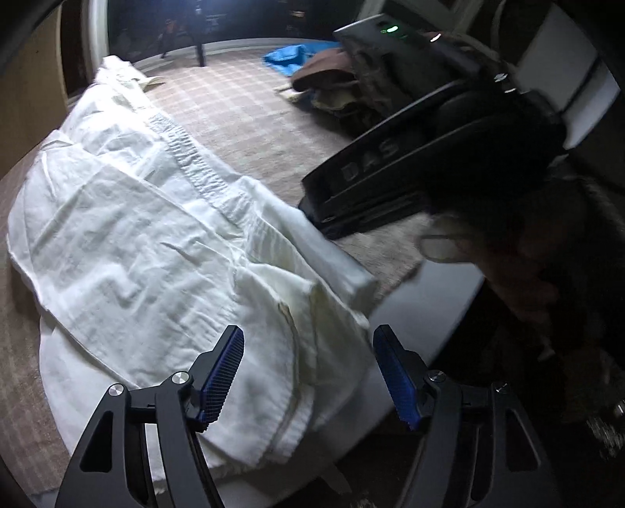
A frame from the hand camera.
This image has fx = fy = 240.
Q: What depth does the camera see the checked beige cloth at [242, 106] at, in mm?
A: 272 millimeters.
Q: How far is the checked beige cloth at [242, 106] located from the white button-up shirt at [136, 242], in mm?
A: 240 millimeters.
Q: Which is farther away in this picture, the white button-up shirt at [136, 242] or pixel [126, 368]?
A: The white button-up shirt at [136, 242].
